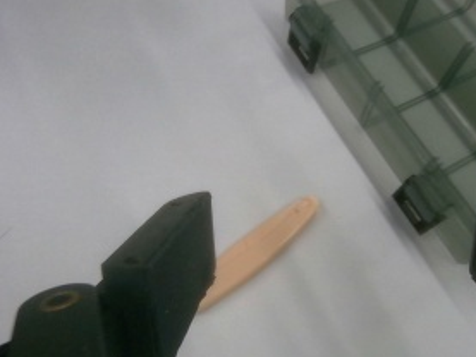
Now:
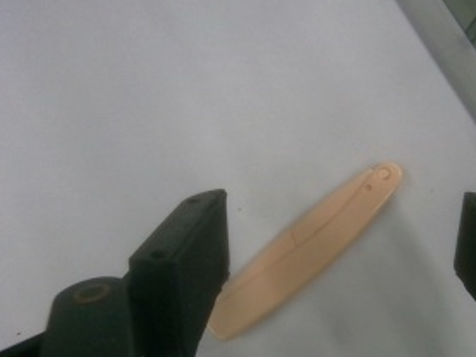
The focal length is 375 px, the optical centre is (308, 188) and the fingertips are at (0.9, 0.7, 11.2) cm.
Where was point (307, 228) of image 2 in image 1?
[255, 237]
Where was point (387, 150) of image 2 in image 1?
[309, 189]
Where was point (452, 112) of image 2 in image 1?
[352, 168]
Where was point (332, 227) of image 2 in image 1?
[273, 236]
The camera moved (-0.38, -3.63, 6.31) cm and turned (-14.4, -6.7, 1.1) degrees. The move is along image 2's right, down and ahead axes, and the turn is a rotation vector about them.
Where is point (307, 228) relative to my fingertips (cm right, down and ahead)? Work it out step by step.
Same point in image 1: (255, 237)
Lens distortion: small
With the camera's turn undone = (255, 237) rotated by (14.4, 6.7, -1.1) degrees = (299, 143)
Shift in y = 143 - 228 = -85 px
Pixels from centre = 143 - 188 = -45 px
Depth = (focal length * move down - pixels from centre * move ahead) / shift = (375 * (-3.63) - (-45) * 6.31) / (-85) = (-1361.25 - (-283.95)) / (-85) = -1077.3 / (-85) = 12.7 cm
Right of the camera = (x - centre x) * depth / focal length = (307 - 308) * 12.7 / 375 = 0.0 cm
Down from the camera = (y - centre y) * depth / focal length = (228 - 188) * 12.7 / 375 = 1.4 cm
From the fingertips = (right, down, depth) - fingertips = (0.0, 1.4, 12.7) - (0.9, 0.7, 11.2) = (-0.9, 0.7, 1.5) cm
Is that point where the fingertips would close? maybe
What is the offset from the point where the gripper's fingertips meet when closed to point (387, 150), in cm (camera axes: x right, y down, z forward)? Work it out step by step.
Same point in image 1: (309, 189)
Lens distortion: small
With the camera's turn undone = (309, 189) rotated by (14.4, 6.7, -1.1) degrees = (353, 92)
Shift in y = 92 - 150 = -58 px
Pixels from centre = 92 - 188 = -96 px
Depth = (focal length * move down - pixels from centre * move ahead) / shift = (375 * (-3.63) - (-96) * 6.31) / (-58) = (-1361.25 - (-605.76)) / (-58) = -755.49 / (-58) = 13.0 cm
Right of the camera = (x - centre x) * depth / focal length = (387 - 308) * 13.0 / 375 = 2.7 cm
Down from the camera = (y - centre y) * depth / focal length = (150 - 188) * 13.0 / 375 = -1.3 cm
From the fingertips = (right, down, depth) - fingertips = (2.7, -1.3, 13.0) - (0.9, 0.7, 11.2) = (1.8, -2.0, 1.8) cm
Is that point where the fingertips would close? no
